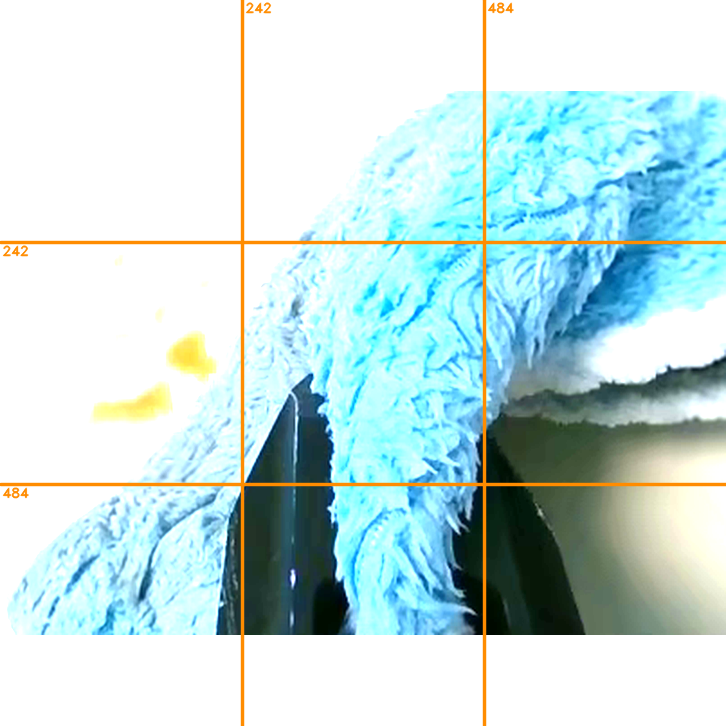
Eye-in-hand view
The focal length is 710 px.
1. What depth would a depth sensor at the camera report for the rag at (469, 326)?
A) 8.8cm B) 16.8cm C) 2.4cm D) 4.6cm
A
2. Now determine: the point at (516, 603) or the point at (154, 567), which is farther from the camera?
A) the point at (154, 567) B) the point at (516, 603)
A
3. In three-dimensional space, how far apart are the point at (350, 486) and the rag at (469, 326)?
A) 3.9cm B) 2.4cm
B
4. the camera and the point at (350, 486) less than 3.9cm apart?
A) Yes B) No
B
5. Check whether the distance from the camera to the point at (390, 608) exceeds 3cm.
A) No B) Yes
B
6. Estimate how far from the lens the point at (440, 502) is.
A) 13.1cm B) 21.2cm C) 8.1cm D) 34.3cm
C
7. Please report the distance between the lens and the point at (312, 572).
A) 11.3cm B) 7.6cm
B
